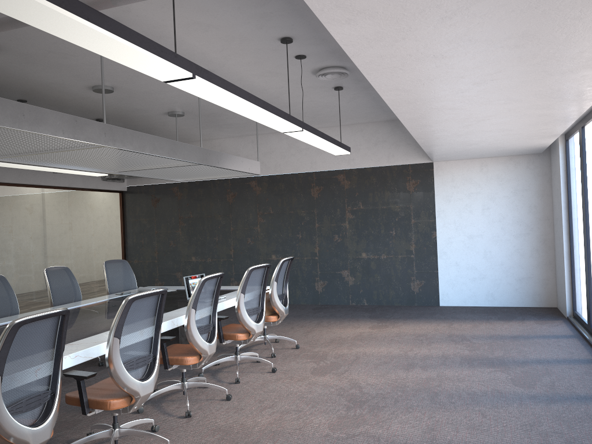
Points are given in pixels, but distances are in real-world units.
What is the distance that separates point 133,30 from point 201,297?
8.53 feet

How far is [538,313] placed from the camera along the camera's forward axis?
8019 mm

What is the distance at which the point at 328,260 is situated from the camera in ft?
31.9

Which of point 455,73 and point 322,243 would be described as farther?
point 322,243

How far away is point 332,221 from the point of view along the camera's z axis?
9.68 metres

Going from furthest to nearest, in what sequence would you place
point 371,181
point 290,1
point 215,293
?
point 371,181
point 215,293
point 290,1

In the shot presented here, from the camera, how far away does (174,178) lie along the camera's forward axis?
7.58 m

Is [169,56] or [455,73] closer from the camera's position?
[169,56]

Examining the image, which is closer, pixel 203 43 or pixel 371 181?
pixel 203 43

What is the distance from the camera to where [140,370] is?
3580mm

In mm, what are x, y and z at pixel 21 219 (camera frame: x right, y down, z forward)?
(-4674, -44, 8717)

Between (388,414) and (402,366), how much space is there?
1373mm

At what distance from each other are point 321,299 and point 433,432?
6.06 meters

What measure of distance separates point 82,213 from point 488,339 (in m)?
7.73

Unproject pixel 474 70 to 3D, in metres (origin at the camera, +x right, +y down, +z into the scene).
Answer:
(1.20, -1.01, 3.44)

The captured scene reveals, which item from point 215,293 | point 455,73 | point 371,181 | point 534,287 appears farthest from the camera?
point 371,181

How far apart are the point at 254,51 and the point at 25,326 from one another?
3.59 m

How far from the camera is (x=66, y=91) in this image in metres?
6.42

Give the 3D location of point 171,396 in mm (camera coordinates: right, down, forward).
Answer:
(-1169, 1636, 4812)

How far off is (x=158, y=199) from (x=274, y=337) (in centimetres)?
560

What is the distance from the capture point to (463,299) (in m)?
8.91

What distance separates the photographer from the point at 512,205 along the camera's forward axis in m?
8.63

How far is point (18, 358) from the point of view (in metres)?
2.73
